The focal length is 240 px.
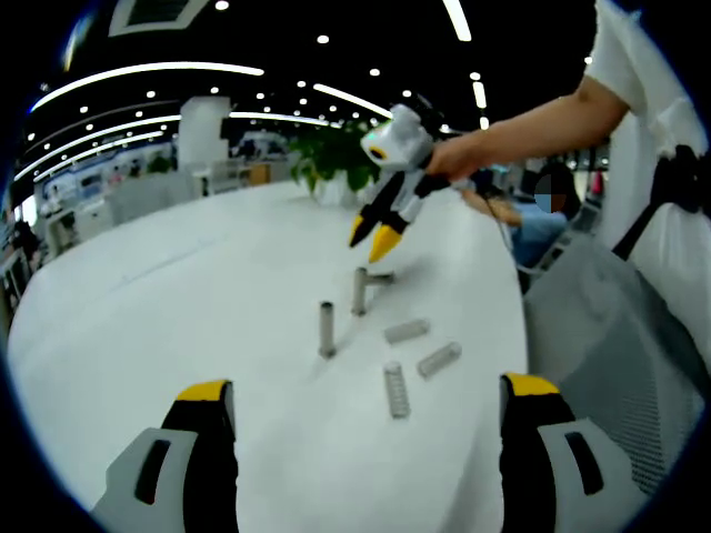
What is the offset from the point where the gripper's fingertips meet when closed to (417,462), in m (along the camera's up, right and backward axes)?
(-0.077, 0.035, -0.009)

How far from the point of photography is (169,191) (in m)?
0.75

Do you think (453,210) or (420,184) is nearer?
(420,184)

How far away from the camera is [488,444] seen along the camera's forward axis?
132 mm

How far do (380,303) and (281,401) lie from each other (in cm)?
17.5

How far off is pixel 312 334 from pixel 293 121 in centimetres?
638.2

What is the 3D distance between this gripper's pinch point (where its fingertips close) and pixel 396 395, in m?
0.08

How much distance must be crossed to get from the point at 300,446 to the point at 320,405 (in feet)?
0.13

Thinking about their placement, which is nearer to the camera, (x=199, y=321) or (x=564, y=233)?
(x=199, y=321)

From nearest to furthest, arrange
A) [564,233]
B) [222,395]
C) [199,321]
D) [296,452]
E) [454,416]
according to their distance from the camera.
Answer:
[222,395]
[296,452]
[454,416]
[199,321]
[564,233]

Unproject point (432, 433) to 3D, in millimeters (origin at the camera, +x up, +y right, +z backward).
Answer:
(-126, 54, -147)

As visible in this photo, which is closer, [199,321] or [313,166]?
[199,321]

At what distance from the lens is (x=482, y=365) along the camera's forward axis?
0.21 meters

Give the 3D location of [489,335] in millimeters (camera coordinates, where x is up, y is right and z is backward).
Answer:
(-78, 155, -253)

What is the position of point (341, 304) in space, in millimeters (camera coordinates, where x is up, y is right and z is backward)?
(-40, -26, -291)

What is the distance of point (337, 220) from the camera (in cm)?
61.1

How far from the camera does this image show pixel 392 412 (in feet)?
0.54

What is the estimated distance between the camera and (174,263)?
1.100ft

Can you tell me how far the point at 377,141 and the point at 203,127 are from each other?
5.65 metres

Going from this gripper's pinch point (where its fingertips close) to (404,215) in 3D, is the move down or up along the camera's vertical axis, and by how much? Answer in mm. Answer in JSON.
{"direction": "up", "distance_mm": 124}

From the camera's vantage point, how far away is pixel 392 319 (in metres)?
0.27

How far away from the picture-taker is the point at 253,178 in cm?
364.1

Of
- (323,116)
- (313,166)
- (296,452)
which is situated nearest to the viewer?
(296,452)

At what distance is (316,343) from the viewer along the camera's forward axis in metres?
0.23

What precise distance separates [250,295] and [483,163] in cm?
36.4

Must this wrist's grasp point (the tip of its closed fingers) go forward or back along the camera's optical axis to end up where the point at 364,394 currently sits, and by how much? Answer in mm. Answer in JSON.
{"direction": "forward", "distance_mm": 64}

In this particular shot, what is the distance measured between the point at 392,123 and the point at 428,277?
240 millimetres
